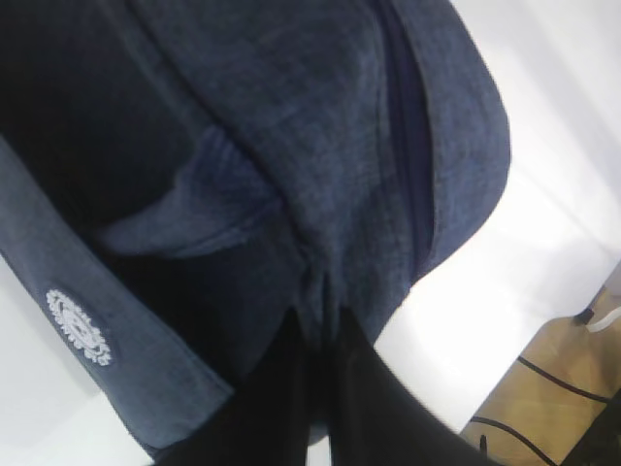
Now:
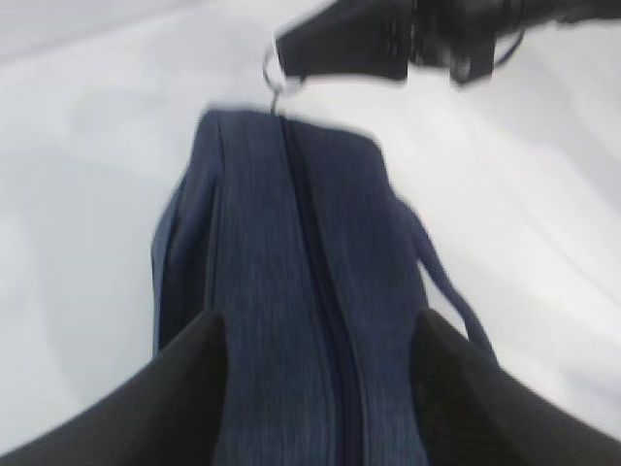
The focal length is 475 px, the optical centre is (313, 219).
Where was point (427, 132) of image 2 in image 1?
out of view
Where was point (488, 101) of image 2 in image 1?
out of view
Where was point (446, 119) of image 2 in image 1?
out of view
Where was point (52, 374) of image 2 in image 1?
out of view
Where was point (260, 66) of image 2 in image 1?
out of view
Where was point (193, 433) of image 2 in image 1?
on the gripper
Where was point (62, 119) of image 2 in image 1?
out of view
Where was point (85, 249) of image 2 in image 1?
out of view
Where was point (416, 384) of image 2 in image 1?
on the gripper
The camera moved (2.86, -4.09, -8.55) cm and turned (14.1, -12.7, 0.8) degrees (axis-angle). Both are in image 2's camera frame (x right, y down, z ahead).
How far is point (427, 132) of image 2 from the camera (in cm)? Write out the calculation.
Same point in image 1: out of view, so can't triangulate
Depth ≈ 41.3 cm
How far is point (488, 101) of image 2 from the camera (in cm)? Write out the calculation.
Same point in image 1: out of view, so can't triangulate
Depth ≈ 44.8 cm
